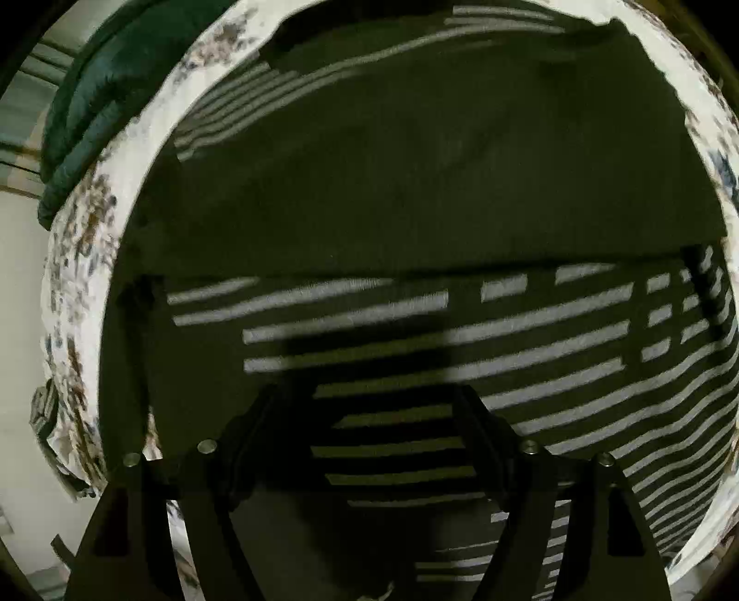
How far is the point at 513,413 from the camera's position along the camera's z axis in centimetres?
9.2

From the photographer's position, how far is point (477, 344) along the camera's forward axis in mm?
97

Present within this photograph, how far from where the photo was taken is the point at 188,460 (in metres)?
0.06

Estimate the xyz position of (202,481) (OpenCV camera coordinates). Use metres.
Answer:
(-0.042, 0.043, 0.055)

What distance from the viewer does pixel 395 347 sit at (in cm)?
10.5

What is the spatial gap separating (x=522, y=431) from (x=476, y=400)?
2.4cm

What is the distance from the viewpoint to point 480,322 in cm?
9.7

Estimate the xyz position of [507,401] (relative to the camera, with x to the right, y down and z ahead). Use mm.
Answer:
(52, 33, 93)

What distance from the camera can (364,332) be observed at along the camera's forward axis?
10.8 cm

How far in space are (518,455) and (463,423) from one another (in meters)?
0.03

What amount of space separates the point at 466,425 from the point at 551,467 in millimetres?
35

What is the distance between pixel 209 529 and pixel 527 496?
0.07 metres

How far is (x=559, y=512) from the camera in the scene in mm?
81

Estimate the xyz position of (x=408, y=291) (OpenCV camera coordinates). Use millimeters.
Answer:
(15, -8, 103)

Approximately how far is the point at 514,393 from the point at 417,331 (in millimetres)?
44

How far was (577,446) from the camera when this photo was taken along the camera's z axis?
0.08 m

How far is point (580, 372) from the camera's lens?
0.280 ft

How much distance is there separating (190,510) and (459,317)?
0.10 m
